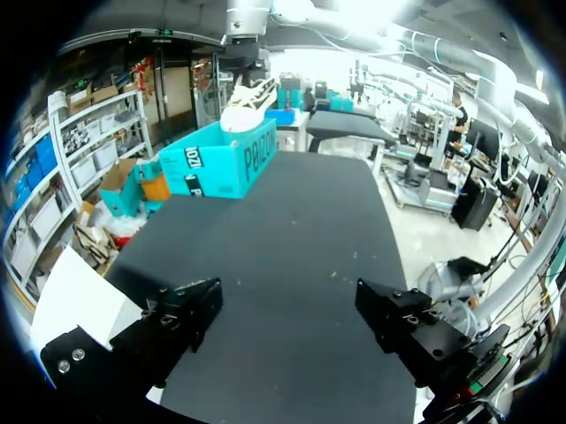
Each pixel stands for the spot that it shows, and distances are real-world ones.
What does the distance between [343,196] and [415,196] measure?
1755 millimetres

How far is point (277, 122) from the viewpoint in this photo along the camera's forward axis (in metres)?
1.422

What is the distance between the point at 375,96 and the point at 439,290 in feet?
16.438

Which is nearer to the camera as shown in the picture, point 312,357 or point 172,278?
point 312,357

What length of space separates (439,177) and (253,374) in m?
2.131

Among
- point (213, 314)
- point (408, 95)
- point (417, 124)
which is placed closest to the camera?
point (213, 314)

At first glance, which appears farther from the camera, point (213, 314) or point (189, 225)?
point (189, 225)

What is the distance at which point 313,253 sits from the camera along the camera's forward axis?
37.0cm

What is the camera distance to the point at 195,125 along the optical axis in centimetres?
296.5

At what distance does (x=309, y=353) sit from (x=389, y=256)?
0.840 ft

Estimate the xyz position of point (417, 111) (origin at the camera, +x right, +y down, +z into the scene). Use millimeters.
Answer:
(2364, -1931, 2394)

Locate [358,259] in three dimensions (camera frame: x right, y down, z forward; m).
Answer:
(0.142, 0.085, 0.353)

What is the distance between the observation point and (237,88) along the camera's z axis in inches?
14.31

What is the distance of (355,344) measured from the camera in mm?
223

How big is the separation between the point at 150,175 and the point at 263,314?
5.029ft

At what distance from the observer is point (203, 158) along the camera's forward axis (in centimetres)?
44.8

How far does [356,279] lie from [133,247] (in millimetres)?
536

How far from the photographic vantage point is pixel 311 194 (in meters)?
0.534

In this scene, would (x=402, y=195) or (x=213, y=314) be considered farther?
(x=402, y=195)

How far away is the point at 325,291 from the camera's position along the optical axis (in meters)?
0.301

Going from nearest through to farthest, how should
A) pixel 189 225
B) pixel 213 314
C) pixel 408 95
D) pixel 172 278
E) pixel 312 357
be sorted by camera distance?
pixel 213 314, pixel 312 357, pixel 172 278, pixel 189 225, pixel 408 95

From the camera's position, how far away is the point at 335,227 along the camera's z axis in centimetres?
42.6

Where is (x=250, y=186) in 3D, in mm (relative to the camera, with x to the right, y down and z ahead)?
(-116, -94, 564)
